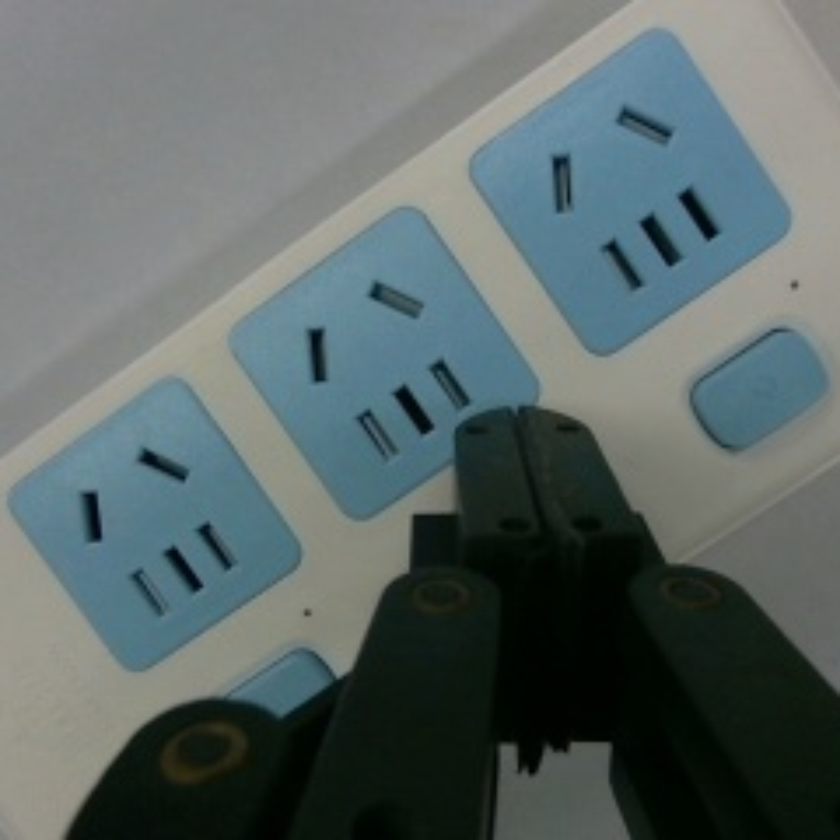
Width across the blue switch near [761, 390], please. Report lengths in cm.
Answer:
1.2 centimetres
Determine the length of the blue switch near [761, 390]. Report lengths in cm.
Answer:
1.8 centimetres
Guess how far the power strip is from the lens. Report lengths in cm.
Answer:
10.7 centimetres
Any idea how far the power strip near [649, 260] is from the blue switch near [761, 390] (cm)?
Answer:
2.4 centimetres
